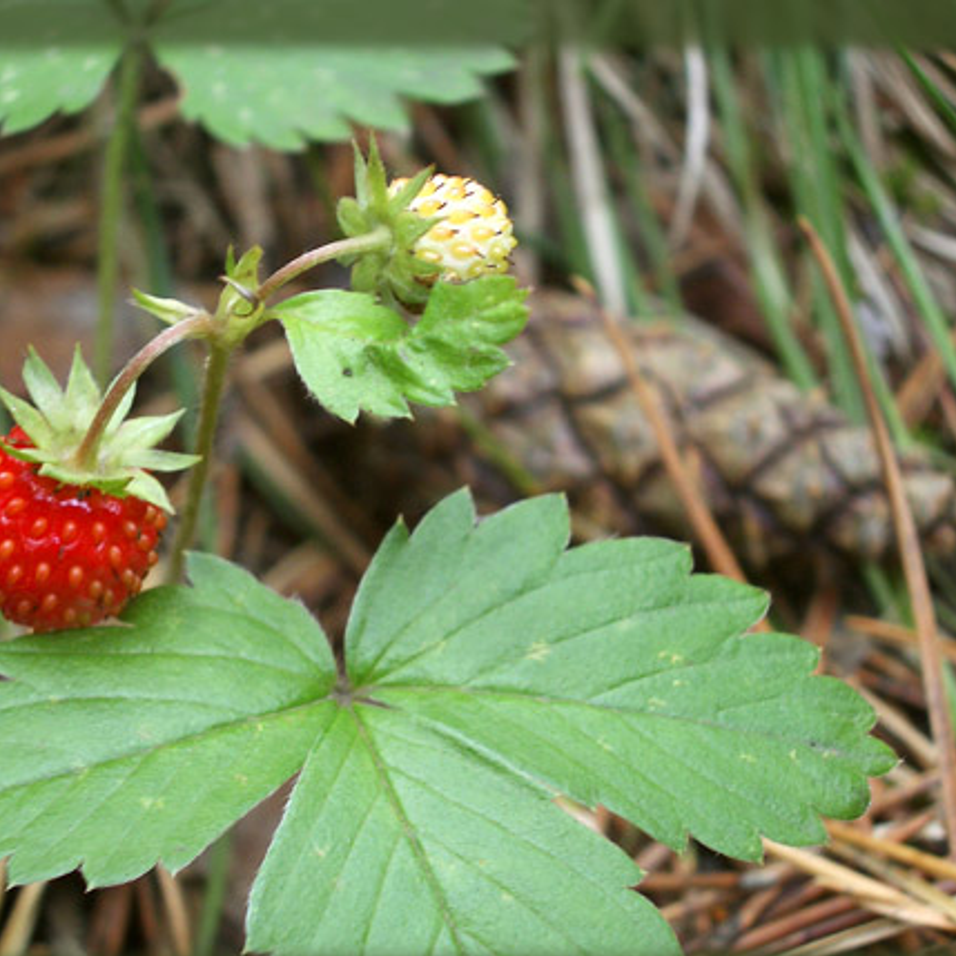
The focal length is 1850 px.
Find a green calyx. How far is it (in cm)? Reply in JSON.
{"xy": [72, 426], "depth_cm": 11.7}
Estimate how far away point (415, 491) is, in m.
0.166
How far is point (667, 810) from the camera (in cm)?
11.6
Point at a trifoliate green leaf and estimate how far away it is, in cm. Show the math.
Position in the image: (613, 678)
Opposite edges: (368, 571), (867, 789)
Size in the image = sqrt((867 - 368)^2 + (789 - 571)^2) = 545 px
True size: about 3.5 cm
Distance = focal length * true size / size in the image = 1850 * 3.5 / 545 = 11.9 cm
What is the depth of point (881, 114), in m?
0.191
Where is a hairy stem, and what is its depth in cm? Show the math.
Position in the image: (112, 208)
Opposite edges: (99, 377), (130, 47)
Size in the image = sqrt((130 - 99)^2 + (377 - 47)^2) = 331 px
True size: about 2.7 cm
Distance = focal length * true size / size in the image = 1850 * 2.7 / 331 = 15.1 cm
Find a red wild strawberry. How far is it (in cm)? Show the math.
Position in the image: (65, 506)
Opposite edges: (34, 629), (79, 353)
Size in the image = sqrt((79 - 34)^2 + (629 - 353)^2) = 280 px
True size: about 1.8 cm
Distance = focal length * true size / size in the image = 1850 * 1.8 / 280 = 11.9 cm
